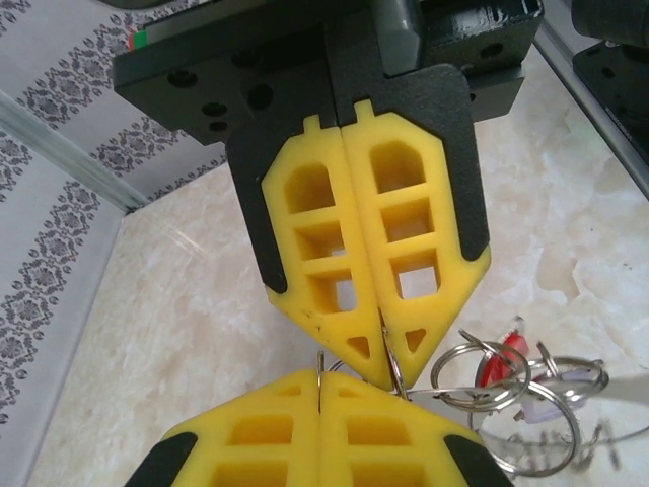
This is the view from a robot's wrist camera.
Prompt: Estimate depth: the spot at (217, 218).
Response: 579 millimeters

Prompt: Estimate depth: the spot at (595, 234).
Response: 291 millimeters

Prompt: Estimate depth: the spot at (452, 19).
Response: 98 millimeters

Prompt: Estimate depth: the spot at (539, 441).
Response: 245 millimeters

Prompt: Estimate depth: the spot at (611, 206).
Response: 295 millimeters

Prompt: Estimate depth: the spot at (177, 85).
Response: 94 millimeters

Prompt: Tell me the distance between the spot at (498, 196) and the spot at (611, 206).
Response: 84 millimeters

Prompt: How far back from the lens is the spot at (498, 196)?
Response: 352 millimeters

